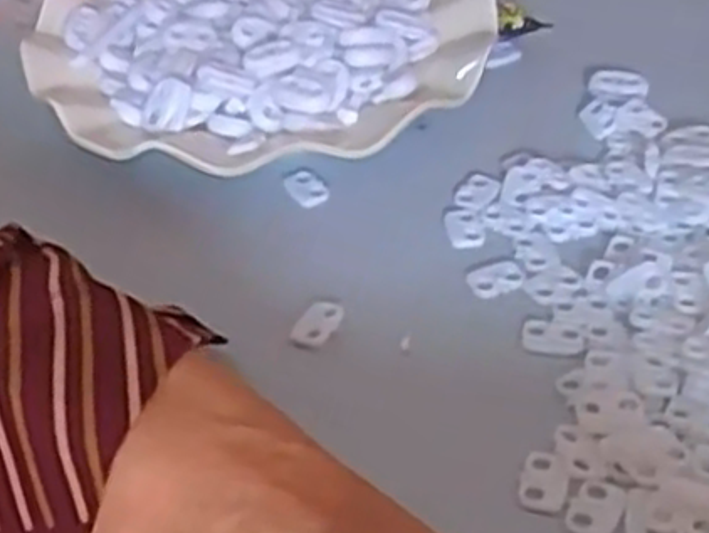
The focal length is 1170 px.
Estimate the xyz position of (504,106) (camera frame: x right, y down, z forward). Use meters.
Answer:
(0.059, -0.063, 0.462)

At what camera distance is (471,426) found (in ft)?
1.083

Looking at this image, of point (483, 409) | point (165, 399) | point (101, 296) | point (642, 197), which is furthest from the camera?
point (642, 197)

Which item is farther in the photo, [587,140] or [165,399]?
[587,140]

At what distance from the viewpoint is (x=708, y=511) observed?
296 millimetres

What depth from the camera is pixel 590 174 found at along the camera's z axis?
0.411 m

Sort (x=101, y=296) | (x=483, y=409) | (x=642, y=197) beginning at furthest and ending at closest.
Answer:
(x=642, y=197)
(x=483, y=409)
(x=101, y=296)

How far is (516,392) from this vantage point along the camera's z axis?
1.110ft

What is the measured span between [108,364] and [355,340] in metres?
0.106

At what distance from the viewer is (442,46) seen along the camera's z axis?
0.458 meters

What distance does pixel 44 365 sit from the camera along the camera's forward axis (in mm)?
271

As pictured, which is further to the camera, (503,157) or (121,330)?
(503,157)

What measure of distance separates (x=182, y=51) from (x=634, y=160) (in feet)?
0.580

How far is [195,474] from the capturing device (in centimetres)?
24.8

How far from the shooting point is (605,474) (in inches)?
12.25

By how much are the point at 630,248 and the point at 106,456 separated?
0.195 meters

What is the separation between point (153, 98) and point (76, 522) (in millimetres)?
204

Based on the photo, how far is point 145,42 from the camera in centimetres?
46.5

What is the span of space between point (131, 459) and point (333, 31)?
0.242 m

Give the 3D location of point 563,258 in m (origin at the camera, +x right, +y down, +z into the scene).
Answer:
(0.067, -0.003, 0.381)

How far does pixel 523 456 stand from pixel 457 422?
0.022 m

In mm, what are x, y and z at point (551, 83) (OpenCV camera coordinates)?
(79, -73, 470)

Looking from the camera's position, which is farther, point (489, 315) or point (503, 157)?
point (503, 157)
